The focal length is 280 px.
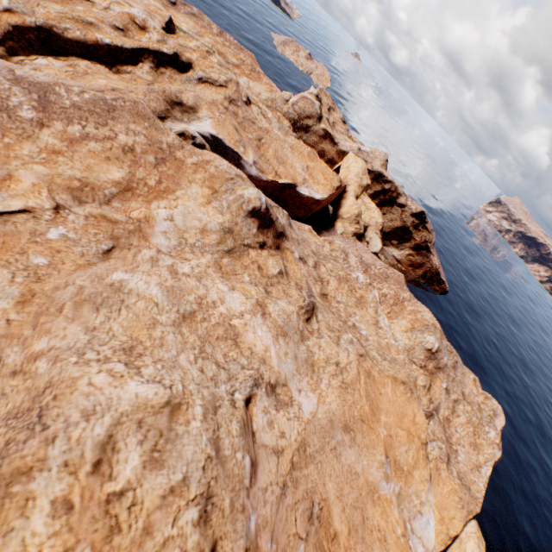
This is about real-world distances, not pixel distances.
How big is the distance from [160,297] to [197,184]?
33.9ft

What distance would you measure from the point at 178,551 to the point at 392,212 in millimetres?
59749

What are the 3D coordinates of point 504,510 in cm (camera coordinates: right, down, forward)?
(3045, 3126, 3684)

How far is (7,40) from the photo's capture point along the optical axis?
20.5m

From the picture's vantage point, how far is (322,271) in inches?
1038

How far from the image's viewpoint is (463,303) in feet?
227

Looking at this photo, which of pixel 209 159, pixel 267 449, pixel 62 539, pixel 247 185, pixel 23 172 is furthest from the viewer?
pixel 247 185

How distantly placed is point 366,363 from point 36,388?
1735 cm

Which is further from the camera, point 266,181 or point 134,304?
point 266,181

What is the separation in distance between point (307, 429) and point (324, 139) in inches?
1985

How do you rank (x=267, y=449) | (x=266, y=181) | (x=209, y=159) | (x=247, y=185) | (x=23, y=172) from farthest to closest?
1. (x=266, y=181)
2. (x=247, y=185)
3. (x=209, y=159)
4. (x=23, y=172)
5. (x=267, y=449)

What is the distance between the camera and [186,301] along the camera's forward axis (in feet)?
49.9

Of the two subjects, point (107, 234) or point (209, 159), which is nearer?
point (107, 234)

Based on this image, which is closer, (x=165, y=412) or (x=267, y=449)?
(x=165, y=412)

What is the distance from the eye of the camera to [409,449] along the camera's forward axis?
57.5 feet

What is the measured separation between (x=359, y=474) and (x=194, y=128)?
26598 millimetres

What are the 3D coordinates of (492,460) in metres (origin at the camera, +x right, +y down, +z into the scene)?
(23.22, 19.71, 29.55)

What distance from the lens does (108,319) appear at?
1266 centimetres

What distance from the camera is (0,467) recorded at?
24.4 ft

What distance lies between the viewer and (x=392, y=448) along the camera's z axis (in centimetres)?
1686

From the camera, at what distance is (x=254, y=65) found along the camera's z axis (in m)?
54.4

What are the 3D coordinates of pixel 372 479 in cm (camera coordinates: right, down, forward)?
(539, 1139, 1548)

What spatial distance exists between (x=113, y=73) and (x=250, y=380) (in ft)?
99.7
